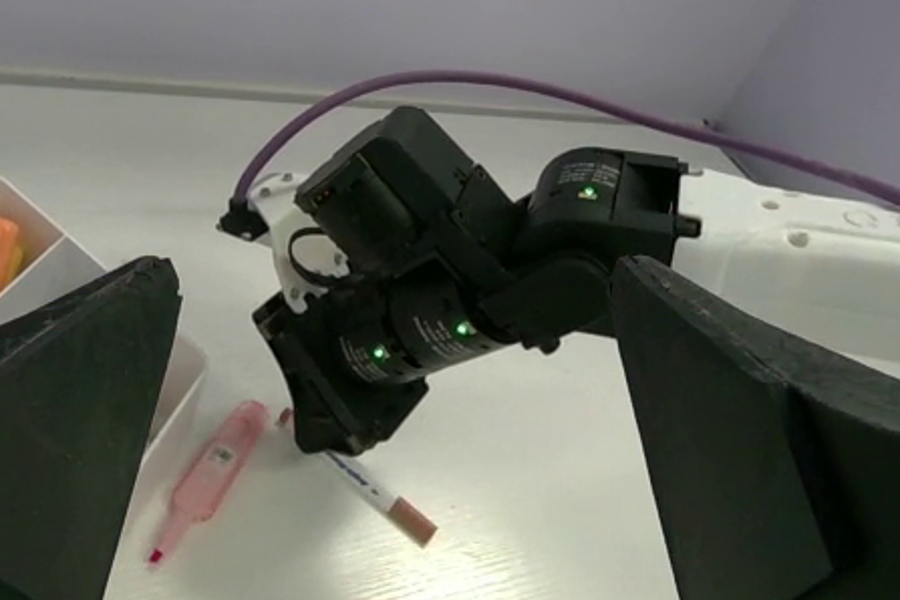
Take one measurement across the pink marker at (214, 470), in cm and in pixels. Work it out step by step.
Real size ≈ 11.2 cm
Opposite edges: (153, 562), (260, 403)
Size in pixels = √((260 - 153)² + (562 - 403)²) = 192 px
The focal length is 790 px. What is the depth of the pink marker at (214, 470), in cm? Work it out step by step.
Depth = focal length × real size / size in pixels = 790 × 11.2 / 192 = 46.1 cm
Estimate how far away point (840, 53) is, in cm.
94.1
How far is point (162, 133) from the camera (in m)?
0.68
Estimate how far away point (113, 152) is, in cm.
64.0
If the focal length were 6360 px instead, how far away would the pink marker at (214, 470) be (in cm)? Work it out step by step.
Depth = focal length × real size / size in pixels = 6360 × 11.2 / 192 = 371.0 cm
